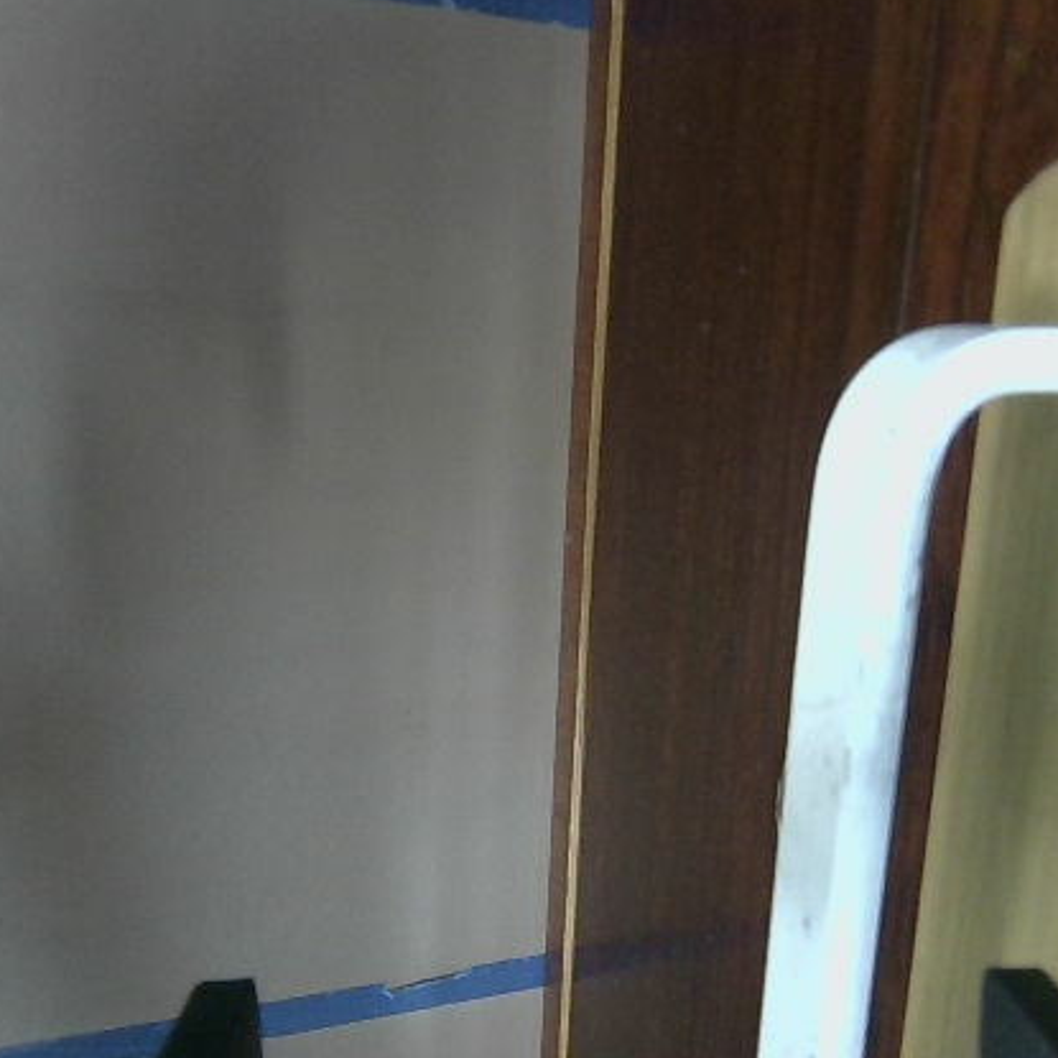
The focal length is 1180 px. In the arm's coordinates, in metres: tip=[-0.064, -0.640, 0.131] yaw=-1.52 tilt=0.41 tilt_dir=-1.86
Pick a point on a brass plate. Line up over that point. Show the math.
Brass plate: at (1049, 727)
Going straight down, the gripper lands at: (350, 684)
Error right in the picture ≈ 0.056 m
Error up in the picture ≈ 0.037 m (as if seen from straight overhead; perspective puts the point's pixel below the landing spot)
Picture right, in the arm's axes = (cos(yaw), sin(yaw)) = (cos(-1.52), sin(-1.52)) = (0.051, -0.999)
Picture up, in the arm's axes = (-sin(yaw), cos(yaw)) = (0.999, 0.051)
Move = error right · picture right + error up · picture up = 0.056 · (0.051, -0.999) + 0.037 · (0.999, 0.051) = (0.040, -0.054) m
New position = tip + move = (-0.064, -0.640) + (0.040, -0.054) = (-0.024, -0.694) m
Length of the move = √(0.040² + (-0.054)²) = 0.067 m
Lined up to begin with (within 0.02 m)? 0.067 ≥ 0.02, so no
